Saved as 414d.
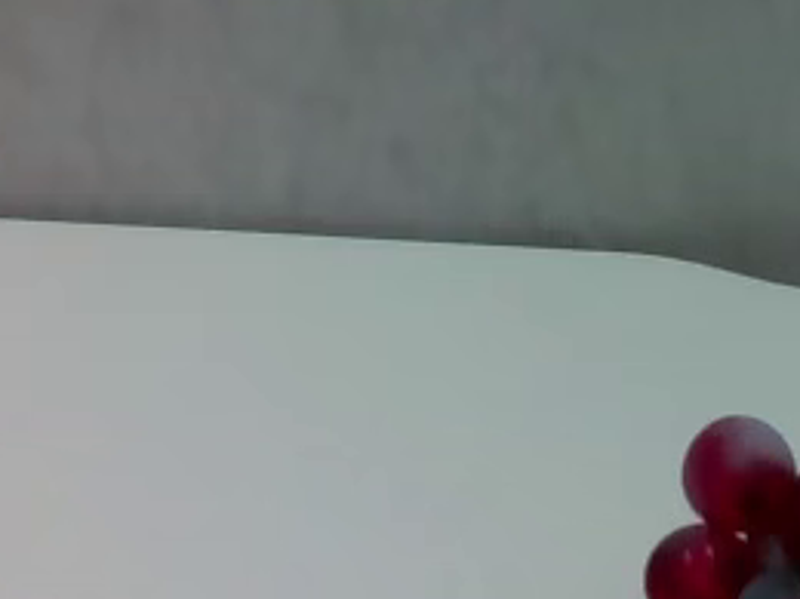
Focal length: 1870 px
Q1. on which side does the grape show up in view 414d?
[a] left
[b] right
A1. [b]

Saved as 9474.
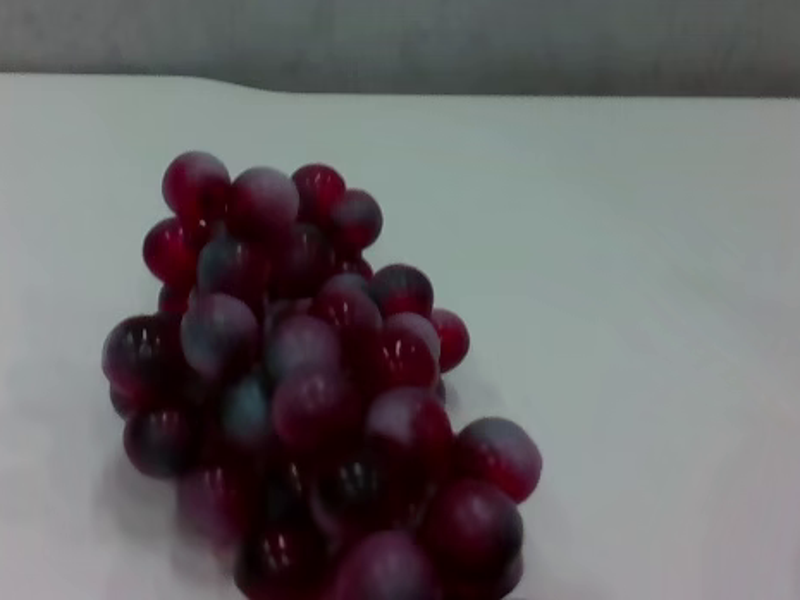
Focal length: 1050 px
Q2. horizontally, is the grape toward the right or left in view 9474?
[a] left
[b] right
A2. [a]

